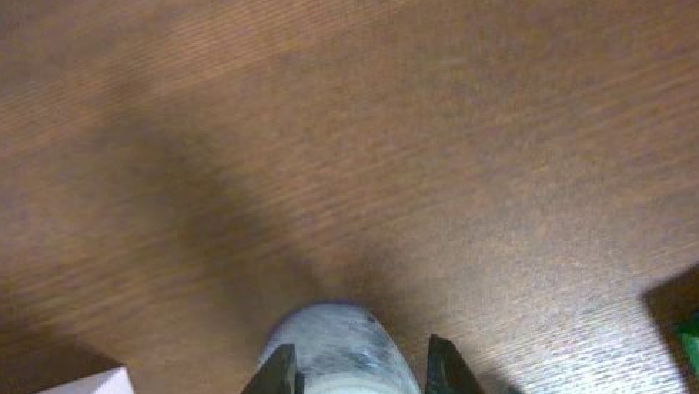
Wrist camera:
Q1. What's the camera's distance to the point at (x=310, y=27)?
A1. about 0.244 m

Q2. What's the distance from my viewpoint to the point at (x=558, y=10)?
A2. about 0.244 m

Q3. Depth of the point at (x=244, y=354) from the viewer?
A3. about 0.252 m

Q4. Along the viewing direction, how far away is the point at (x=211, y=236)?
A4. about 0.249 m

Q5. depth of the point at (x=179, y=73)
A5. about 0.245 m

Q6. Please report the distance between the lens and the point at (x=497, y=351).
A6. about 0.252 m

